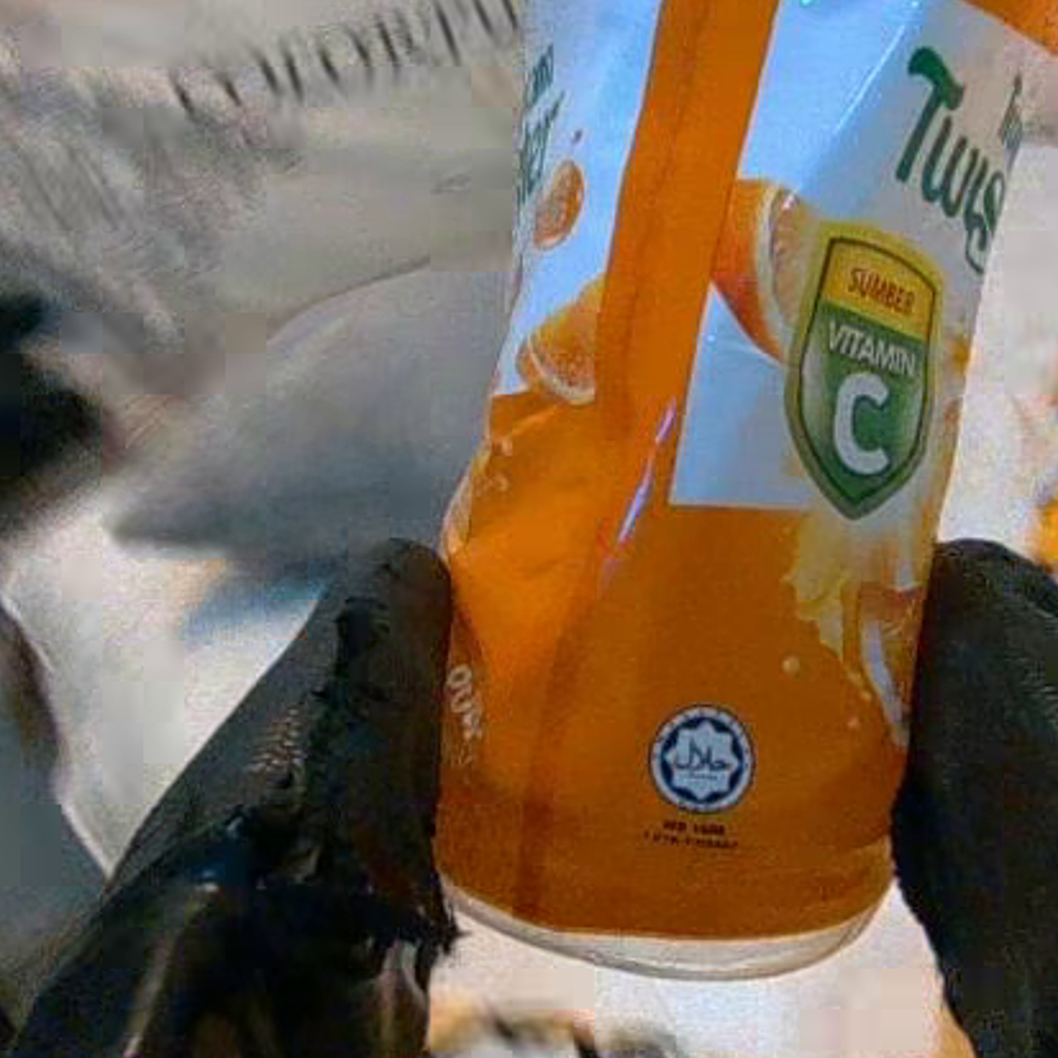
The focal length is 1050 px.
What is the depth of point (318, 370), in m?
0.55
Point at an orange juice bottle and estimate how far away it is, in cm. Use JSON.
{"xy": [774, 113], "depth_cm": 8.1}
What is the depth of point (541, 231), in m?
0.09
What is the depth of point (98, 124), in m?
0.93
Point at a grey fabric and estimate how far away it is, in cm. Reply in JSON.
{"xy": [329, 447], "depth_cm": 52.3}
